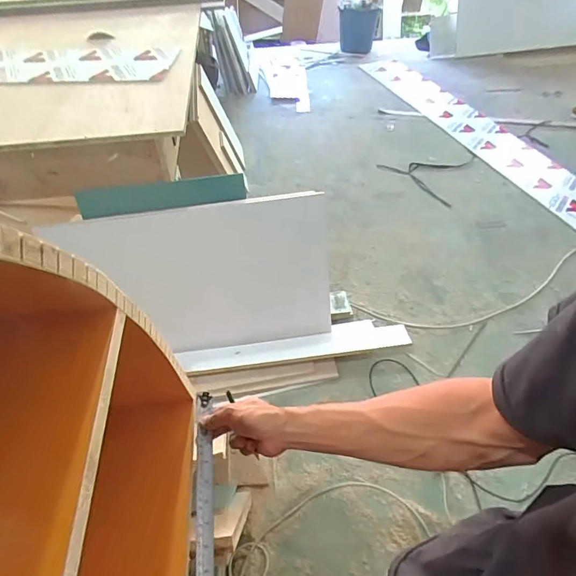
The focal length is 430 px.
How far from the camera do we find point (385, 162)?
2.489 meters

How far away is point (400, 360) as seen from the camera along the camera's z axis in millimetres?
1613

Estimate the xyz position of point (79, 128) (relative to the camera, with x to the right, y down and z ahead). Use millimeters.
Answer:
(-642, -491, 1311)

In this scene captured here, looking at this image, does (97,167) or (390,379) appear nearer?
(97,167)

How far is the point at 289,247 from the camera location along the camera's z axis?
78.63 inches

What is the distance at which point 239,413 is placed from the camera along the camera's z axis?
566 mm

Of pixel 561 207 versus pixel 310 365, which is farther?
pixel 561 207

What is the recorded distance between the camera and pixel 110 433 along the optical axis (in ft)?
1.908

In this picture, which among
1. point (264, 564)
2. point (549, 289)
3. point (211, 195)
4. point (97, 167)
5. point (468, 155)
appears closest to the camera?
point (264, 564)

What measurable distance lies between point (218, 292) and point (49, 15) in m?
1.674

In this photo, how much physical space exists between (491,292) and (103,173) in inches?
62.03

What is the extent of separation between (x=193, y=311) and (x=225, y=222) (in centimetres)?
41.0

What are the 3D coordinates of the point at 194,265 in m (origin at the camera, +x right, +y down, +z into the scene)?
(-0.387, -0.095, 1.766)

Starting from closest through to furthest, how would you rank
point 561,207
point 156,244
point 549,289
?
point 156,244 < point 549,289 < point 561,207

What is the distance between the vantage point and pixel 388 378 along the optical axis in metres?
1.609

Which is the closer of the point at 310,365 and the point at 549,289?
the point at 310,365

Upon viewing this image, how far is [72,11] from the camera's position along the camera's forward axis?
2.120 meters

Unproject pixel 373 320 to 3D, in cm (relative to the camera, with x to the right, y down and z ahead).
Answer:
(34.9, 13.2, 173.2)

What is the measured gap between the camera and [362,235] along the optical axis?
2125 mm

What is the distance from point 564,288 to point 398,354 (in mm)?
818

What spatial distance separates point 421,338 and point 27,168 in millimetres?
1482

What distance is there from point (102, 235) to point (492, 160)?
6.977ft

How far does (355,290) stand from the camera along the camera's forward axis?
1.889m
